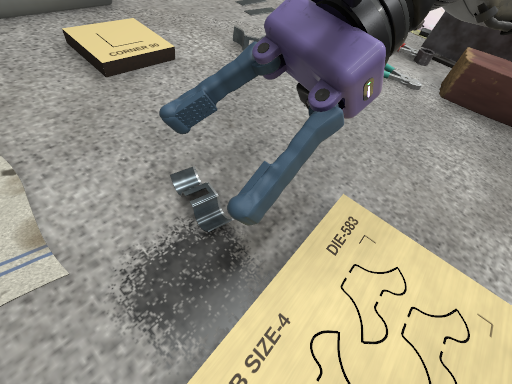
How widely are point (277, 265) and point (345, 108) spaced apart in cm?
12.5

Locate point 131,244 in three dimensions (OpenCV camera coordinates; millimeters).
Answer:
(-93, 39, 205)

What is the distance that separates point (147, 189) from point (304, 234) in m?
0.14

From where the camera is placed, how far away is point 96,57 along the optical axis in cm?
32.5

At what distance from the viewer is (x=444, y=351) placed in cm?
17.6

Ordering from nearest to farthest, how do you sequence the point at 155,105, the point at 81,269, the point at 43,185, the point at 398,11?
1. the point at 398,11
2. the point at 81,269
3. the point at 43,185
4. the point at 155,105

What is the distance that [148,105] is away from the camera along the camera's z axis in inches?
12.32

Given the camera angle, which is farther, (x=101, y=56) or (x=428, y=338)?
(x=101, y=56)

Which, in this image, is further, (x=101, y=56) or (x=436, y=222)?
(x=101, y=56)

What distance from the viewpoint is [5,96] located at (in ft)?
0.93

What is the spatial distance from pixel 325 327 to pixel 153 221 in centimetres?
14.8

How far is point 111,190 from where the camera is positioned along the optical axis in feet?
0.76

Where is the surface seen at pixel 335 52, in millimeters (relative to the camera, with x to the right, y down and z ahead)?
(47, -83, 163)

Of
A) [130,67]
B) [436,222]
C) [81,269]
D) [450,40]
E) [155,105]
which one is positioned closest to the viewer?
[81,269]

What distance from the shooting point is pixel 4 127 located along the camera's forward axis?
0.26 m

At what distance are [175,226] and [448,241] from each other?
251 mm

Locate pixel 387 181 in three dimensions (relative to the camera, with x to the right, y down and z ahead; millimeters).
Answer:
(143, -11, 300)

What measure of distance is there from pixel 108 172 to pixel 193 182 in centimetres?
7.5

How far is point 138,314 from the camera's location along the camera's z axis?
17.6 cm

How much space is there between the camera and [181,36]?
43.8 centimetres

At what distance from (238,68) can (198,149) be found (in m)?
0.10

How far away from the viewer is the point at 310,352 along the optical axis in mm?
163

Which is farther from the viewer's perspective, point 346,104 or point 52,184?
point 52,184
